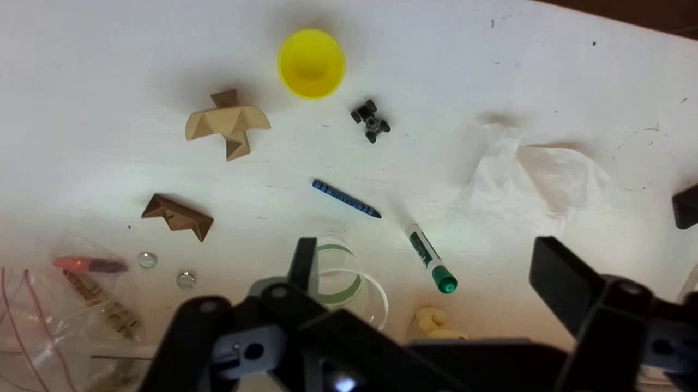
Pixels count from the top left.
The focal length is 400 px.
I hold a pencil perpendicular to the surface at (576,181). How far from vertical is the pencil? 25 degrees
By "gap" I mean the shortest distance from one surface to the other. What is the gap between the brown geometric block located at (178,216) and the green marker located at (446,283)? 20.9 cm
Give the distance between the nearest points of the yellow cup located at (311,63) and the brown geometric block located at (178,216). 15.8 cm
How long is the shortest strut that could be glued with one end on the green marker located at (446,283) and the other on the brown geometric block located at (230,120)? 18.8 cm
